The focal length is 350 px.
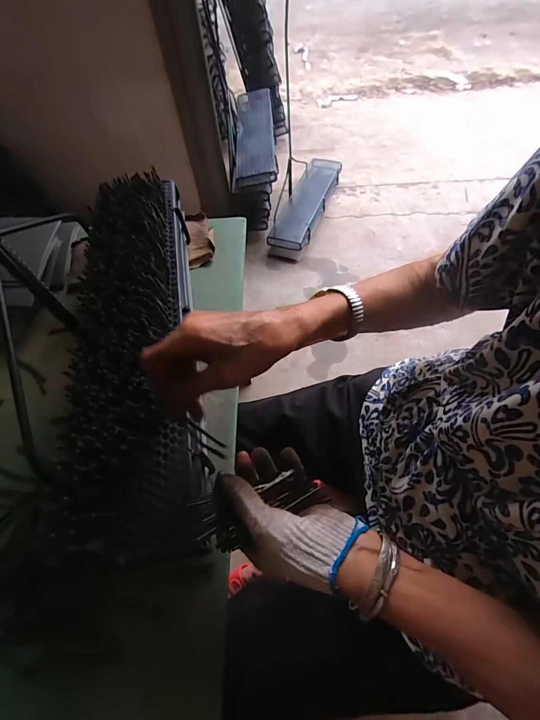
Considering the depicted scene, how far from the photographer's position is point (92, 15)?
1.002m

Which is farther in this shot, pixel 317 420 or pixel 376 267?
pixel 376 267

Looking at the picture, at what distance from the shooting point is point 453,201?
5.383 feet

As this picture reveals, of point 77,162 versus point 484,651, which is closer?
point 484,651

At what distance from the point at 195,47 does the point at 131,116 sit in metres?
0.323

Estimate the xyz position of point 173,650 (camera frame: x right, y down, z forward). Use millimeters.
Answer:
(-102, 308, 369)

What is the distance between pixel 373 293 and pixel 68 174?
1521mm

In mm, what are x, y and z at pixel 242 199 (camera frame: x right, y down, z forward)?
(-116, -689, 1495)

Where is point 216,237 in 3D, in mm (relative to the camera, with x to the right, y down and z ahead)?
(-102, -232, 660)

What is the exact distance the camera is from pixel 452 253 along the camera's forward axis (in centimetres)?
28.7

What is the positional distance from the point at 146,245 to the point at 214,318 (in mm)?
294

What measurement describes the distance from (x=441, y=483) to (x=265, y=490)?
0.170 metres

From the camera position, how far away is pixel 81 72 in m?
1.118

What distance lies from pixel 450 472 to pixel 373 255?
130.7 cm

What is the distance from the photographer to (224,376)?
284 millimetres

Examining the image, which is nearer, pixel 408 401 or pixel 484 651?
pixel 484 651

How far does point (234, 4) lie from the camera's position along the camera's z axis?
1.923 m

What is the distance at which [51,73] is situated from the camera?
1113mm

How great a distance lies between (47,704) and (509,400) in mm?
495

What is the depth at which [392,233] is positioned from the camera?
1549 millimetres

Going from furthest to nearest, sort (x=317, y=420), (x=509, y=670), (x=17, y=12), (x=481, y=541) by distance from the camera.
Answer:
(x=17, y=12) → (x=317, y=420) → (x=481, y=541) → (x=509, y=670)

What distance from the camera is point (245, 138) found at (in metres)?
1.489

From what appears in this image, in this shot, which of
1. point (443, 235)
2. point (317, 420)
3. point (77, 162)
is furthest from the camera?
point (443, 235)
